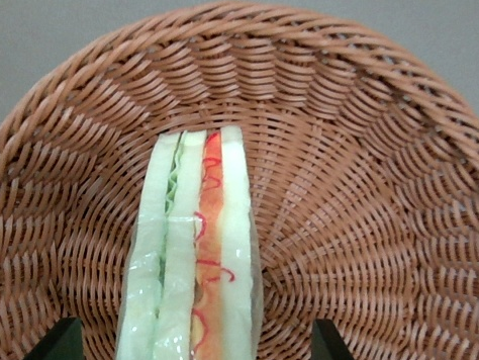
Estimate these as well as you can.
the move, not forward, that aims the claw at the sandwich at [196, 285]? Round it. 0.00 metres left, 0.02 metres up
